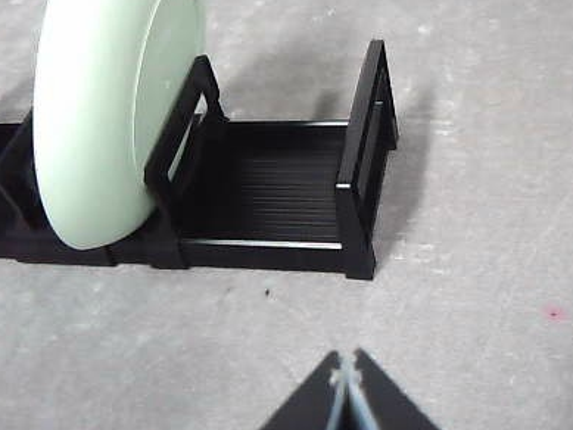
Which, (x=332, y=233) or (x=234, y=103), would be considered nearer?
(x=332, y=233)

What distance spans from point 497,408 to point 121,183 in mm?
217

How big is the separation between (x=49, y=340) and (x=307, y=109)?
0.764 feet

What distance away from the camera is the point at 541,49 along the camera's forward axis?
0.471m

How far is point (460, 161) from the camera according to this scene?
42.1cm

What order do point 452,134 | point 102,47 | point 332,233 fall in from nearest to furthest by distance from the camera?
point 102,47, point 332,233, point 452,134

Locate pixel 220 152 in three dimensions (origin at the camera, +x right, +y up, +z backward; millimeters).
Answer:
(-45, 43, -465)

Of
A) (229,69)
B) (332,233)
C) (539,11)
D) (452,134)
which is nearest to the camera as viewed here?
(332,233)

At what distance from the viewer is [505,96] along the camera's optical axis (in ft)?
1.473

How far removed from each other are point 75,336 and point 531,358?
10.19 inches

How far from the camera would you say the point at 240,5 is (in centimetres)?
60.1

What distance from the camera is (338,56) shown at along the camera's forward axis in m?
0.522

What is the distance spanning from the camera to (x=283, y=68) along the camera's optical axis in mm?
529

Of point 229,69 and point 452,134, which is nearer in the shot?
point 452,134

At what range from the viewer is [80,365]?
0.389 meters

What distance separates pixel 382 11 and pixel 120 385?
356 mm

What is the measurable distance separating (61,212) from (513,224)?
0.245m

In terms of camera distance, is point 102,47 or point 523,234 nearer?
point 102,47

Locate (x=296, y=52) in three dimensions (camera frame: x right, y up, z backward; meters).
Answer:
(0.009, 0.130, -0.539)

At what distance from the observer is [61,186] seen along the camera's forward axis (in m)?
0.313

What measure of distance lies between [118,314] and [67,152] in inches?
5.36

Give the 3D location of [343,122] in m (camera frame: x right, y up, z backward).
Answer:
(0.038, 0.061, -0.441)

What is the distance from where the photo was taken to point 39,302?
42.8 cm
